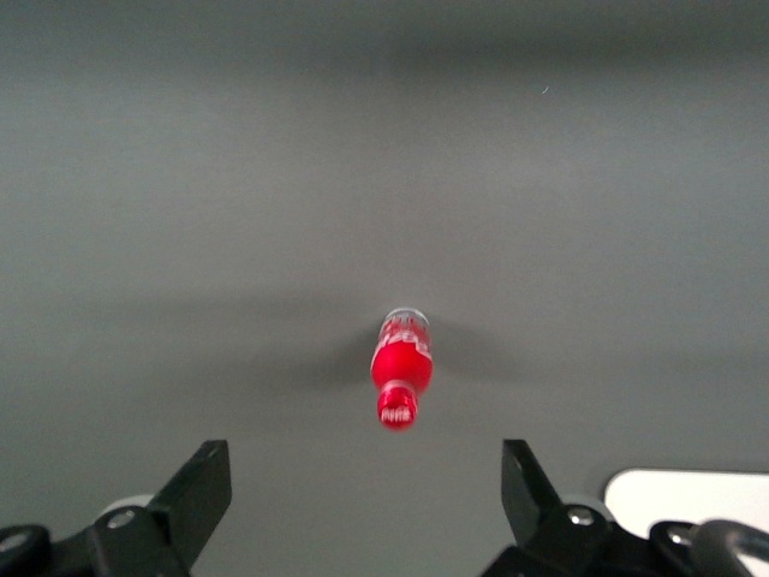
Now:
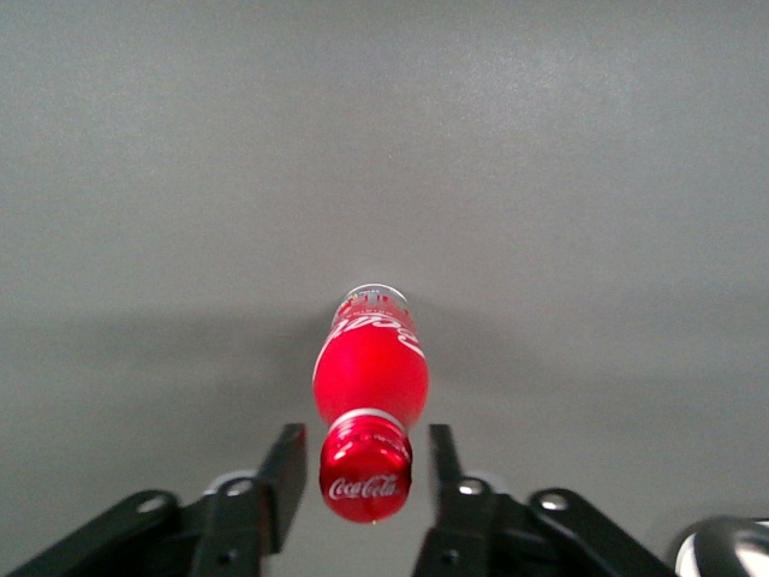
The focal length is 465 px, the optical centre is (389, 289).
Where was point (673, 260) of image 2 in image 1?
[600, 299]
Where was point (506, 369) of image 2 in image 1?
[487, 367]
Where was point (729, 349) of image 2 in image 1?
[640, 358]
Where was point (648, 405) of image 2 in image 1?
[584, 394]
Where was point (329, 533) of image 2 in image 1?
[372, 467]
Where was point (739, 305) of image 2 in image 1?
[646, 329]
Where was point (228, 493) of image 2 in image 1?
on the gripper
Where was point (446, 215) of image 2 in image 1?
[448, 270]
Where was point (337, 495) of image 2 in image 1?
[384, 419]
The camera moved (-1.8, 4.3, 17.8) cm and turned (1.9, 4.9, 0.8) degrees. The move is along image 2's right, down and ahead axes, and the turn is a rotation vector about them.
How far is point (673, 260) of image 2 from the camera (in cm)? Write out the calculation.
Same point in image 1: (600, 299)
Lens distortion: small
Corrected for the turn = (600, 299) rotated by (-1.9, -4.9, -0.8) degrees = (554, 311)
Shift in x = 554 - 673 = -119 px
Pixels from centre = 554 - 389 = 165 px
Depth = (focal length * move right - pixels from centre * move ahead) / shift = (465 * (-1.8) - 165 * 17.8) / (-119) = (-837 - 2937) / (-119) = -3774 / (-119) = 31.7 cm
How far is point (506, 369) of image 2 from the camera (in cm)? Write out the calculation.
Same point in image 1: (487, 367)
Lens distortion: small
Corrected for the turn = (487, 367) rotated by (-1.9, -4.9, -0.8) degrees = (448, 381)
Shift in x = 448 - 506 = -58 px
Pixels from centre = 448 - 389 = 59 px
Depth = (focal length * move right - pixels from centre * move ahead) / shift = (465 * (-1.8) - 59 * 17.8) / (-58) = (-837 - 1050.2) / (-58) = -1887.2 / (-58) = 32.5 cm
